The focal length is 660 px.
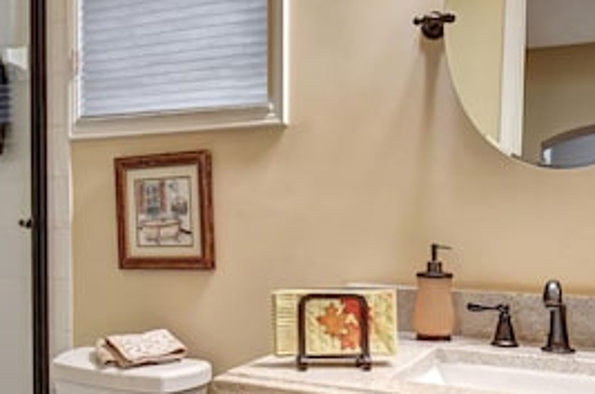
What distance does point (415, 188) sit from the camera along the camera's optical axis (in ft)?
5.12

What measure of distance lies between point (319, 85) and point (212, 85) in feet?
1.03

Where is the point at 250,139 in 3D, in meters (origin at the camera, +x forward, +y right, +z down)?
(1.78, -0.13, -0.14)

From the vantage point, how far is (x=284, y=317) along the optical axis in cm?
124

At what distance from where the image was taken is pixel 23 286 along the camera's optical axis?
2.11 m

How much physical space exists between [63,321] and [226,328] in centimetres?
64

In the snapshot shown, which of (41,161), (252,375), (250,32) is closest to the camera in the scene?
(252,375)

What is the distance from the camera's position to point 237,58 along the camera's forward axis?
1.80 m

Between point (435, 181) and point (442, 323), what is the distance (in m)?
0.34

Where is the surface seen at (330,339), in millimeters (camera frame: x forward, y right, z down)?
(1198, 62, 269)

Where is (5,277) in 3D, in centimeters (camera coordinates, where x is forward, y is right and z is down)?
(212, -96, 27)

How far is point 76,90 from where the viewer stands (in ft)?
6.73

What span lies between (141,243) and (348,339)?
36.0 inches

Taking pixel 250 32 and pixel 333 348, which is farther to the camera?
pixel 250 32

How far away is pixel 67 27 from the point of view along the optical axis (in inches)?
82.7

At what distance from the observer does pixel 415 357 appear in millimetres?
1256

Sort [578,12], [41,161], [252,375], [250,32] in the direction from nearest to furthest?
1. [252,375]
2. [578,12]
3. [250,32]
4. [41,161]

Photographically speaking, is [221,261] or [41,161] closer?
[221,261]

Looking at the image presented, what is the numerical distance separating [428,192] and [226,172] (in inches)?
22.3

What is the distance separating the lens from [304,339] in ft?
3.93

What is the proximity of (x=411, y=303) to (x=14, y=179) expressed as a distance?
4.54 ft

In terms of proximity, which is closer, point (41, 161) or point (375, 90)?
point (375, 90)

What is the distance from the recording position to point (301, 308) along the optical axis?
1.22m
